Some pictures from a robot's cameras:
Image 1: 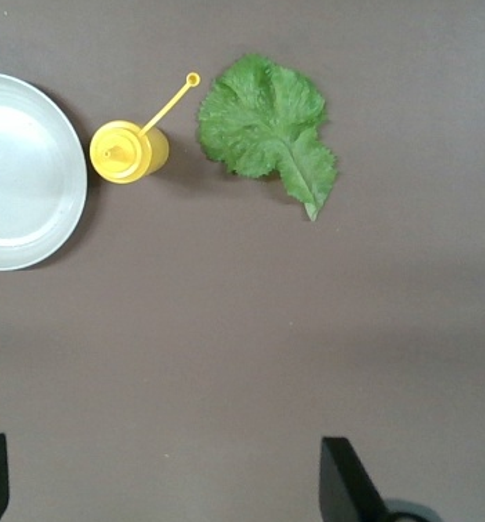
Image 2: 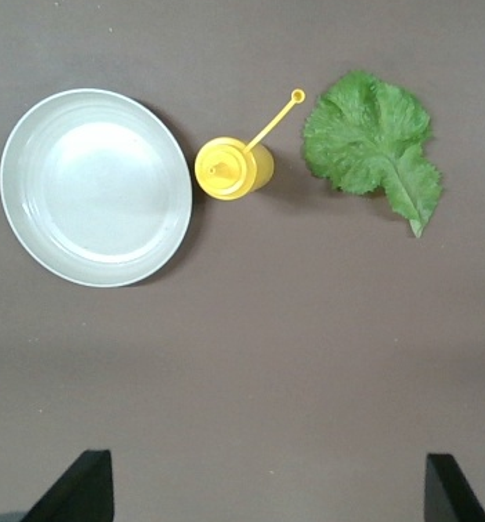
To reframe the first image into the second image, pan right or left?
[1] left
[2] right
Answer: 1
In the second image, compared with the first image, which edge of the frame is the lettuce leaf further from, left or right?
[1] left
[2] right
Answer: 1
